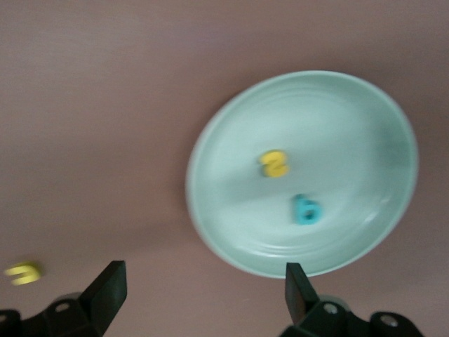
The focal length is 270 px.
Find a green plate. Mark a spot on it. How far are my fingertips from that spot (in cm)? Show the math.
Where the fingertips would meet: at (208, 268), depth ≈ 16.4 cm
Green plate: at (351, 119), depth ≈ 22.9 cm
Forward = object depth - fingertip depth = 22.9 - 16.4 = 6.5 cm
Right of the fingertips ≈ 11.6 cm
Down from the fingertips ≈ -10.3 cm
Total distance = √(forward² + right² + down²) = √(6.5² + 11.6² + (-10.3)²) = 16.8 cm
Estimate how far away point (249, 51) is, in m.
0.218
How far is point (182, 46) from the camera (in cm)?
21.7
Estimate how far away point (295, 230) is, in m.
0.274
